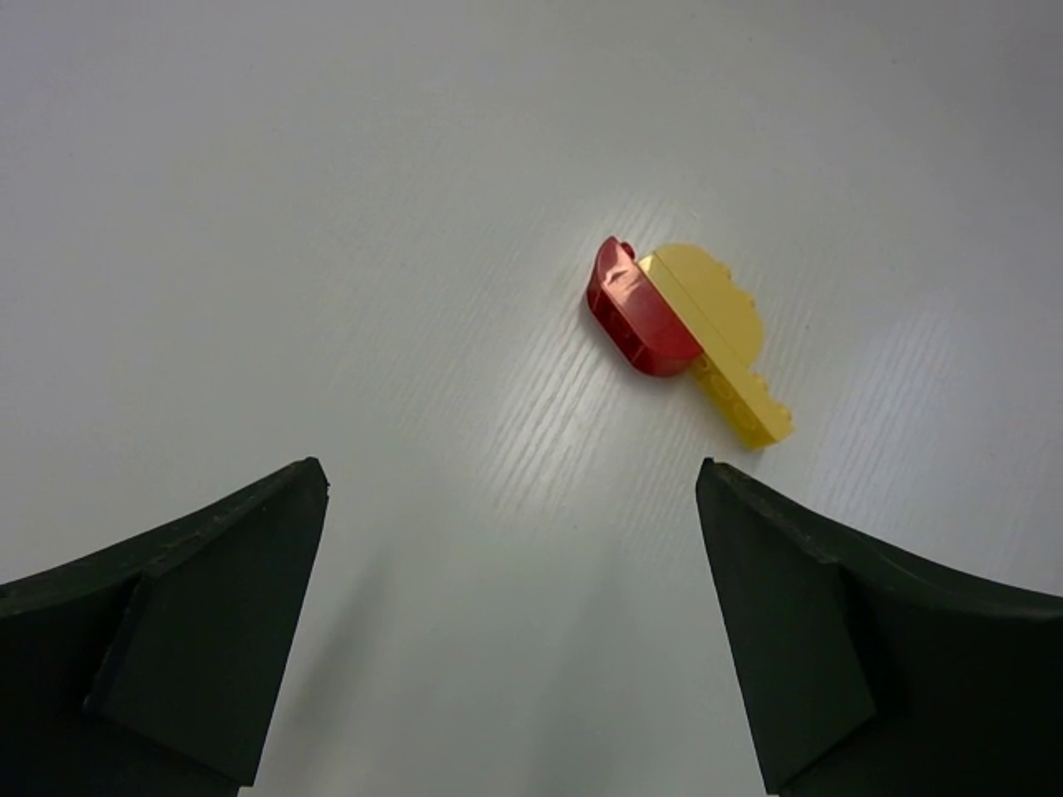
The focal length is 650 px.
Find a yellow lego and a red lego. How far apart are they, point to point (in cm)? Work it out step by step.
Yellow lego: pixel (718, 332), depth ≈ 27.0 cm
Red lego: pixel (635, 306), depth ≈ 27.1 cm
Offset across the image ≈ 3.6 cm
Depth offset = 27.1 - 27.0 = 0.1 cm
Distance = √(offset across the image² + depth offset²) = √(3.6² + 0.1²) = 3.6 cm
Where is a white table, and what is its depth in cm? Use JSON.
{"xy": [334, 200], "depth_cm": 30.9}
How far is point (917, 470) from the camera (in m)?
0.291
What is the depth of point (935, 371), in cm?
30.2
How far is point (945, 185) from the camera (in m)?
0.323
